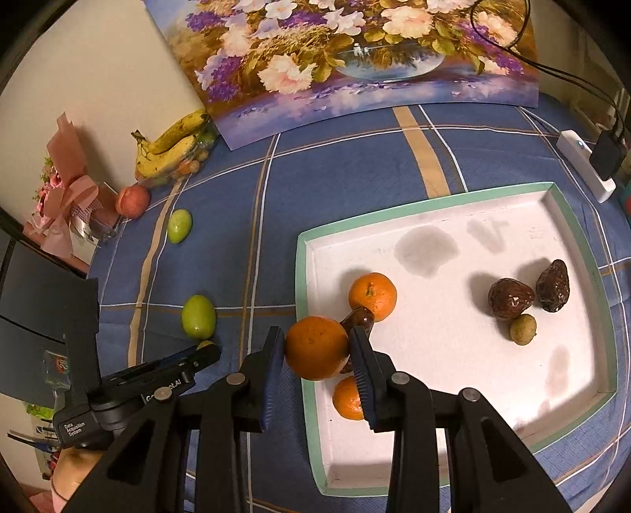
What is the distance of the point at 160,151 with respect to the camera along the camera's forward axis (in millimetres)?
384

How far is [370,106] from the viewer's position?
0.30m

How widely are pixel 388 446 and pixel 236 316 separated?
0.629ft

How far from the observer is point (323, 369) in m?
0.11

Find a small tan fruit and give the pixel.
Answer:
[522,335]

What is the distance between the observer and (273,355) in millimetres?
93

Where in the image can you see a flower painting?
[355,55]

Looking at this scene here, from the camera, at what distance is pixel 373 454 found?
0.15m

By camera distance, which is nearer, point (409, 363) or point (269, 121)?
point (409, 363)

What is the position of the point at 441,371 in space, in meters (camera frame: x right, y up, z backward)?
(0.099, -0.079, -0.158)

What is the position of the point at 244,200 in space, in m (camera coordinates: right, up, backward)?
(-0.094, 0.095, -0.306)

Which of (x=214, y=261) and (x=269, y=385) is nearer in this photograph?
(x=269, y=385)

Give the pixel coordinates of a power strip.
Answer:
(583, 166)

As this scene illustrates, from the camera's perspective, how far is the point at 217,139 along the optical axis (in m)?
0.42

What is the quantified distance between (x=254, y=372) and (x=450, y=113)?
388mm

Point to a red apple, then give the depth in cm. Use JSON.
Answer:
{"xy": [133, 201], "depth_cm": 39.4}

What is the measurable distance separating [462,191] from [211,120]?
44.5 centimetres

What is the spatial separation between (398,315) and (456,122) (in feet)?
0.92

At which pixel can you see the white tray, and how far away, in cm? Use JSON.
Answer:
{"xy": [305, 245], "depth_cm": 22.2}

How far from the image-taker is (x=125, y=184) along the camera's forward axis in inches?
20.13

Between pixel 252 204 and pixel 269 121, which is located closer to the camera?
pixel 252 204

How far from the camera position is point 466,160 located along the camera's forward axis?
0.22m
